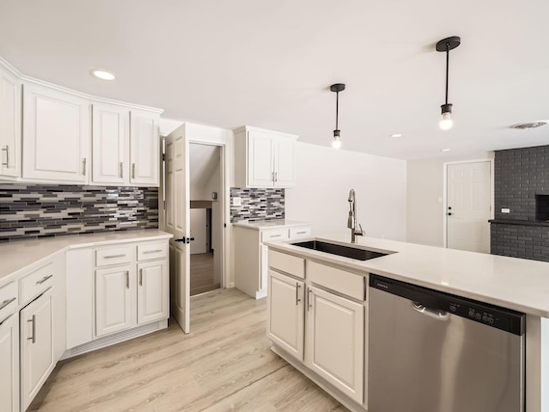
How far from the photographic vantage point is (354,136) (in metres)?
4.25

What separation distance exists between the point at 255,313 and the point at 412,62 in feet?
9.12

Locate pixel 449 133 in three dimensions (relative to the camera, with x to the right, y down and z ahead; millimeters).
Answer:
(2631, -1090, 4013)

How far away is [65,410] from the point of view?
1.63 m

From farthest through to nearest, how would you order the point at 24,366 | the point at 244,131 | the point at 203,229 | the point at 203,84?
the point at 203,229 → the point at 244,131 → the point at 203,84 → the point at 24,366

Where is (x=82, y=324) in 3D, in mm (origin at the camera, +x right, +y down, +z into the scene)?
(-1563, 966, 2152)

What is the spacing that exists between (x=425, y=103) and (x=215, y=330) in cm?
312

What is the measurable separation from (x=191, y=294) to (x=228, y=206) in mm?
1270

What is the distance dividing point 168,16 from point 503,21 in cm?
180

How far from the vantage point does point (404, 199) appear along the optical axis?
6.85m

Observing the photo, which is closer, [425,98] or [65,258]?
[65,258]

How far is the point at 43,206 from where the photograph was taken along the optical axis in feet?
8.12

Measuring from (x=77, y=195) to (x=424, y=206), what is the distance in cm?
688

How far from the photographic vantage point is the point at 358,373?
1.55 meters

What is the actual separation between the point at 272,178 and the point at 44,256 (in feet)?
8.85

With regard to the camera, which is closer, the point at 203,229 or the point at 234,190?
the point at 234,190

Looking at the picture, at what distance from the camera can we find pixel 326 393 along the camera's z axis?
1.81 meters

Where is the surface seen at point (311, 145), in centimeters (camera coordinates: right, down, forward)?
(67, -111, 484)

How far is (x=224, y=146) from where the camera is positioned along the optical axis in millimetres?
3715

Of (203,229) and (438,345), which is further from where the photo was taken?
(203,229)

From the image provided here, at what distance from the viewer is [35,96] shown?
7.11ft

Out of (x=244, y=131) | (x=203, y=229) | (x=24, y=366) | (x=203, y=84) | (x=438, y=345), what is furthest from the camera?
(x=203, y=229)

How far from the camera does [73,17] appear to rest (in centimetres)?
141
